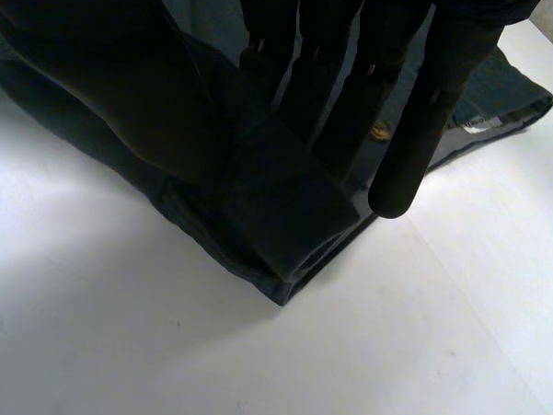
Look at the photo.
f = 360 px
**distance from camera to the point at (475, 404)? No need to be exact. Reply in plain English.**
The point at (475, 404) has a depth from the camera of 17 cm.

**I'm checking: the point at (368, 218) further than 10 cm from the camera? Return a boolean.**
true

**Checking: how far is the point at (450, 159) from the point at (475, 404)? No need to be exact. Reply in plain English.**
The point at (450, 159) and the point at (475, 404) sit about 16 cm from each other.

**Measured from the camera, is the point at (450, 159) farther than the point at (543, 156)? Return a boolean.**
false

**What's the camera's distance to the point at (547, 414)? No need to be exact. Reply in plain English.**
The z-distance from the camera to the point at (547, 414) is 18 cm.

